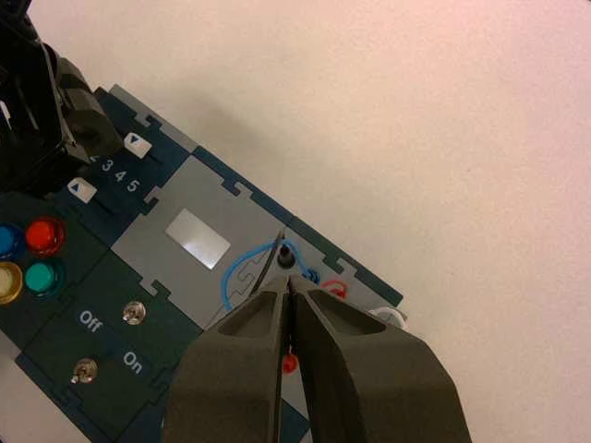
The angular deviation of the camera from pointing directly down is 14 degrees.
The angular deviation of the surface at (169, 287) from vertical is 89 degrees.
